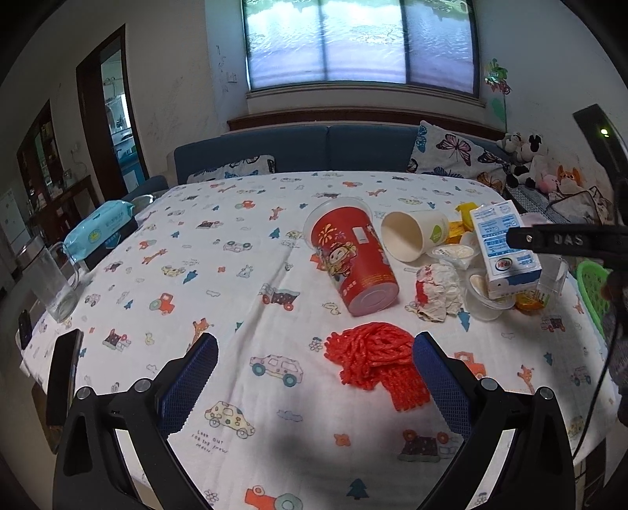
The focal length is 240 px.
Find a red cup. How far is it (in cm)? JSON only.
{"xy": [338, 229], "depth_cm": 25.3}
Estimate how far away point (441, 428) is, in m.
0.146
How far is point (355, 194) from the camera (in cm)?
48.7
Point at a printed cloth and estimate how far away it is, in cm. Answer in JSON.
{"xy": [219, 259], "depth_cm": 35.2}
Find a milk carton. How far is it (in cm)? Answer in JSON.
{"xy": [513, 270], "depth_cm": 18.0}
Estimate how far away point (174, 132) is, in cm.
136.6
